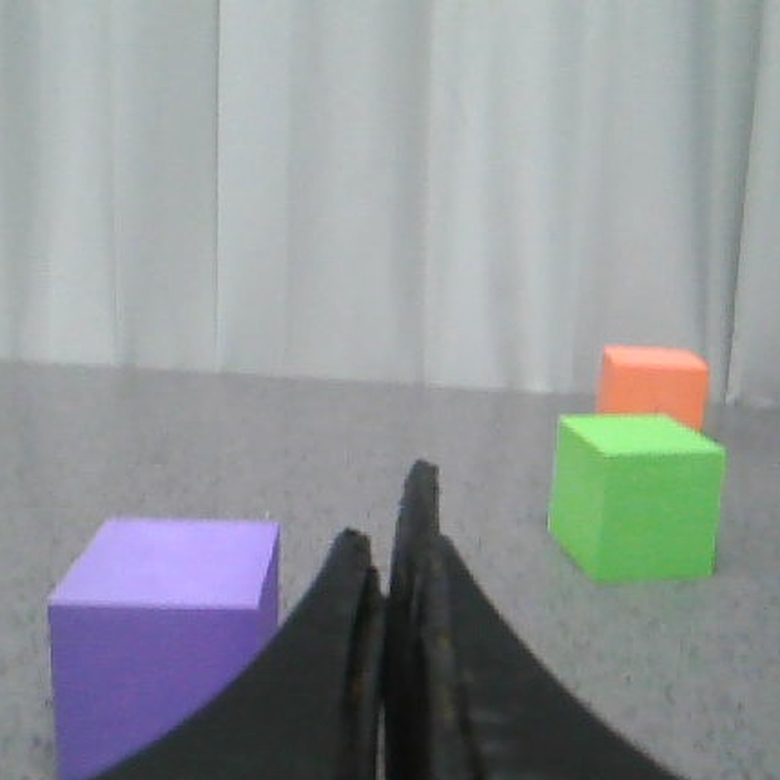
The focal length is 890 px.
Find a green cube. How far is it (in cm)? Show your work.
Location: (637, 490)
Edges: (551, 489), (719, 508)
Apparent size = sqrt((719 - 551)^2 + (508 - 489)^2) = 169 px
True size ≈ 8.1 cm
Depth = focal length * true size / apparent size = 890 * 8.1 / 169 = 42.7 cm
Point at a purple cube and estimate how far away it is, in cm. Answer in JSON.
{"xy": [160, 612], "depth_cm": 25.3}
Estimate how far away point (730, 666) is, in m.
0.347
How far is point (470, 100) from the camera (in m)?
0.732
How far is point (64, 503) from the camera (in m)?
0.480
